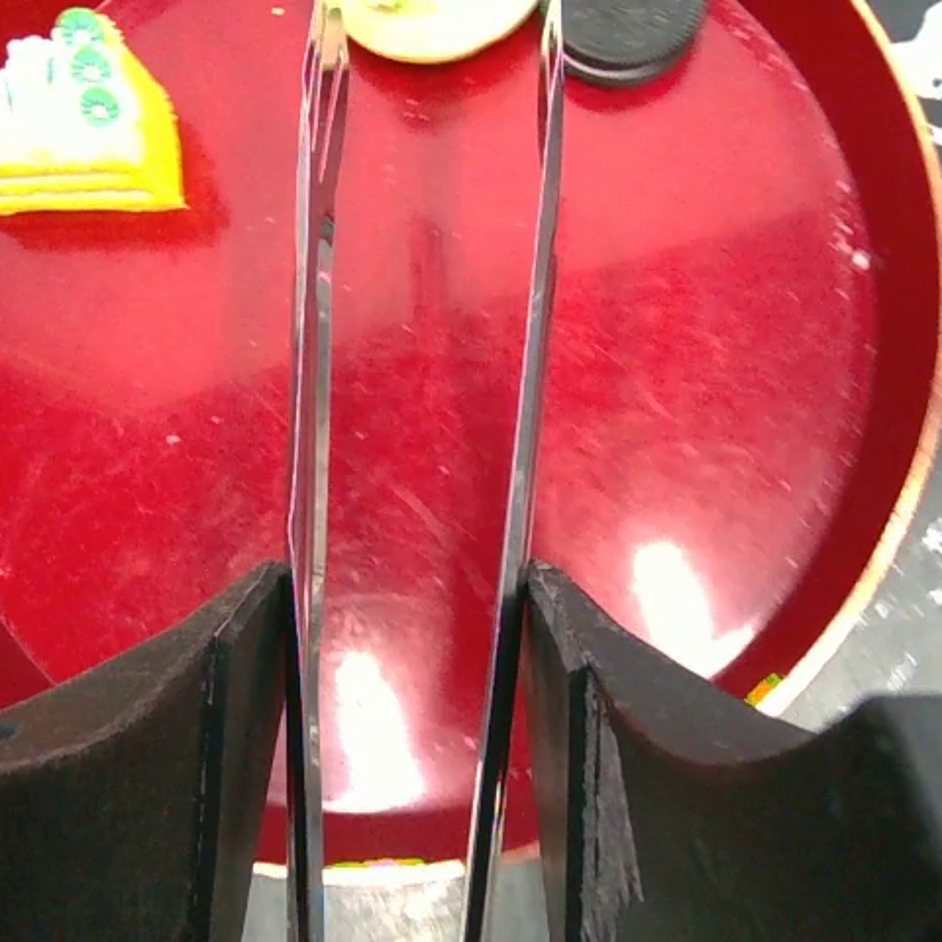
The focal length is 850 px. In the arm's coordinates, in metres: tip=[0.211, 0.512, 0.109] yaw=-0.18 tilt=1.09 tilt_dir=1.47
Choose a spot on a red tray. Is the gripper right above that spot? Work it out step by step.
Red tray: at (67, 342)
Where the gripper would land: (460, 607)
Error right in the image ≈ -0.120 m
Error up in the image ≈ 0.082 m
Image right, in the arm's axes = (cos(yaw), sin(yaw)) = (cos(-0.18), sin(-0.18)) = (0.984, -0.179)
Image up, in the arm's axes = (-sin(yaw), cos(yaw)) = (0.179, 0.984)
Move = error right × image right + error up × image up = -0.120 × (0.984, -0.179) + 0.082 × (0.179, 0.984) = (-0.103, 0.102) m
Goal = tip + move = (0.211, 0.512) + (-0.103, 0.102) = (0.108, 0.614) m
Distance to move = √((-0.103)² + 0.102²) = 0.145 m
Lined up (within 0.02 m)? 0.145 ≥ 0.02, so no
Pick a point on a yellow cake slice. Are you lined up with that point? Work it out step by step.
Yellow cake slice: at (61, 142)
Where the gripper would land: (460, 607)
Error right in the image ≈ -0.102 m
Error up in the image ≈ 0.124 m
Image right, in the arm's axes = (cos(yaw), sin(yaw)) = (cos(-0.18), sin(-0.18)) = (0.984, -0.179)
Image up, in the arm's axes = (-sin(yaw), cos(yaw)) = (0.179, 0.984)
Move = error right × image right + error up × image up = -0.102 × (0.984, -0.179) + 0.124 × (0.179, 0.984) = (-0.078, 0.140) m
Goal = tip + move = (0.211, 0.512) + (-0.078, 0.140) = (0.133, 0.652) m
Distance to move = √((-0.078)² + 0.140²) = 0.160 m
Lined up (within 0.02 m)? 0.160 ≥ 0.02, so no
